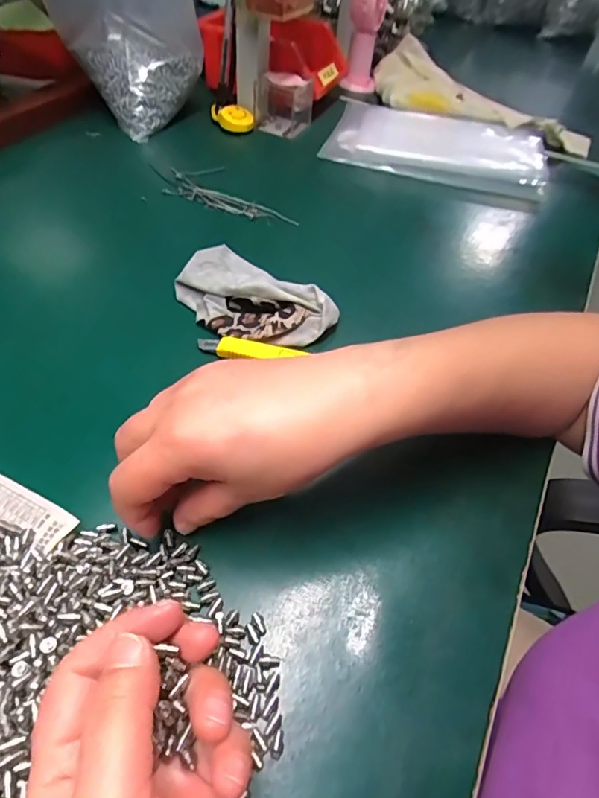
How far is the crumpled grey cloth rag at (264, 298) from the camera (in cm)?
38.7
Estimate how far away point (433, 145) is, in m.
0.601
